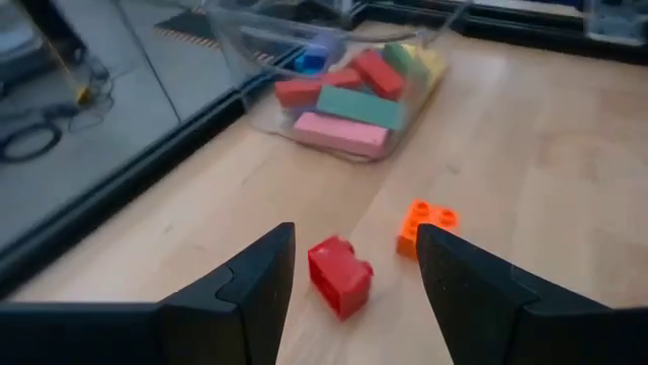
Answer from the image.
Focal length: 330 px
offset from gripper axis to the small red block (centimeters) = 0.4 left and 4.5 down
tool tip to the small red block along axis (centimeters) = 4.5
